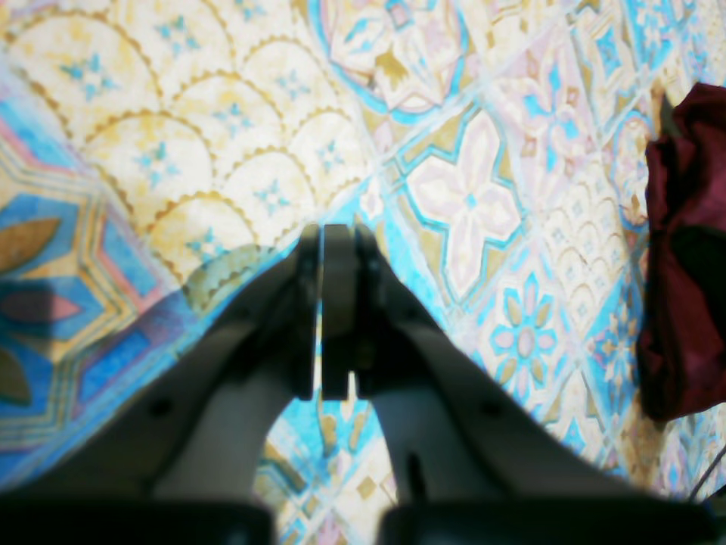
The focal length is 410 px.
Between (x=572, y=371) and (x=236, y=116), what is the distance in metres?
0.248

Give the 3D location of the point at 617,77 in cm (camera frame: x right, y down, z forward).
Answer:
(17.6, -13.6, 29.8)

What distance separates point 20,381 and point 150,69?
0.092 meters

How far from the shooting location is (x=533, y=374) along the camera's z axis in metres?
0.241

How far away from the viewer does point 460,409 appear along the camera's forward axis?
0.063 meters

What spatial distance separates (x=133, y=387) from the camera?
114mm

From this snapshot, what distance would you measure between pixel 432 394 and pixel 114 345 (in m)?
0.092

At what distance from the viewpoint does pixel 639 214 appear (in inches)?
12.88

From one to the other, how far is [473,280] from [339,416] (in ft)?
0.310

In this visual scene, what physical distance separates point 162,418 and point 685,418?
496 millimetres

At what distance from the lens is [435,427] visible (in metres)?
0.069

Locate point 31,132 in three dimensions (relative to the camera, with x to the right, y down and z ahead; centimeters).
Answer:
(-8.5, -3.6, 9.9)

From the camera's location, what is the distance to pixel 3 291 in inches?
3.78

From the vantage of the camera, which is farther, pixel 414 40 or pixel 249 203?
pixel 414 40

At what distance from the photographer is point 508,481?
0.174 ft

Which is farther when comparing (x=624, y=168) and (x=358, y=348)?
(x=624, y=168)

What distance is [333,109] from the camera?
154 mm

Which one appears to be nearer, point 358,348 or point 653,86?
point 358,348

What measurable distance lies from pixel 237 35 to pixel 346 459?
0.158 m

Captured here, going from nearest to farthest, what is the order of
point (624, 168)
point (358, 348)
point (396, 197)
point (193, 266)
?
point (358, 348), point (193, 266), point (396, 197), point (624, 168)

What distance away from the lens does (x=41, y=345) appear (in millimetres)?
101

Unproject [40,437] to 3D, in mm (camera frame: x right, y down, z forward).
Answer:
(-85, 43, 101)

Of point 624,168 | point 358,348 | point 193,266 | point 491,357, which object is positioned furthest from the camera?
point 624,168
